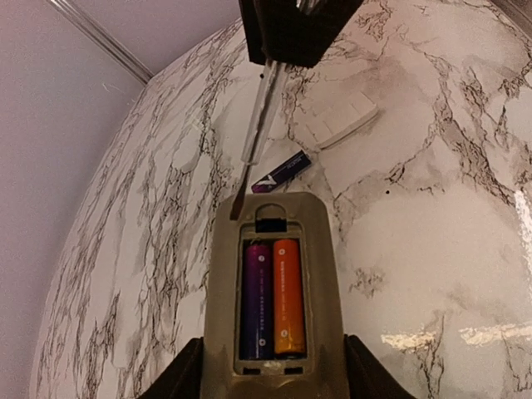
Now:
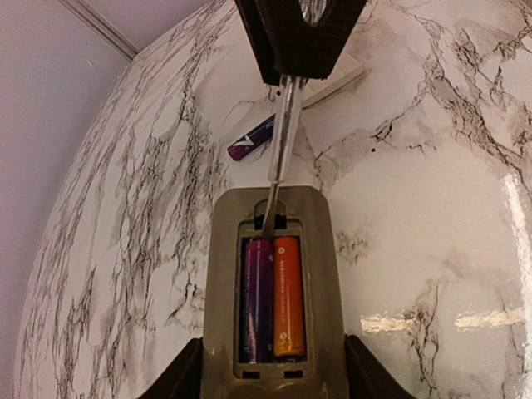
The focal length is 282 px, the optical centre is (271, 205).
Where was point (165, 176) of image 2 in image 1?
[188, 208]
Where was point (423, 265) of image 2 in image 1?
[431, 298]
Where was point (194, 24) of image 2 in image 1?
[208, 51]
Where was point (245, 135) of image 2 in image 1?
[268, 175]
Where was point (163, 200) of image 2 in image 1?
[188, 232]
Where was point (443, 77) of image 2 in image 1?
[451, 119]
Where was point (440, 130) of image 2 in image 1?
[448, 172]
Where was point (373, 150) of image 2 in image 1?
[387, 192]
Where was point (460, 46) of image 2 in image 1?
[468, 86]
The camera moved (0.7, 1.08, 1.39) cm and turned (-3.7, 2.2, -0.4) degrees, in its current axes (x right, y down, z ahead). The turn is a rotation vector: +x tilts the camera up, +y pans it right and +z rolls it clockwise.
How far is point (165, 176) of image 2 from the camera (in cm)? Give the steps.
Match in image 1: (188, 208)
Lens distortion: too large to triangulate
Depth ~ 22.2 cm
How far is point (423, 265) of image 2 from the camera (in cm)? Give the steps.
Match in image 1: (431, 298)
Lens distortion: too large to triangulate
Depth ~ 9.5 cm
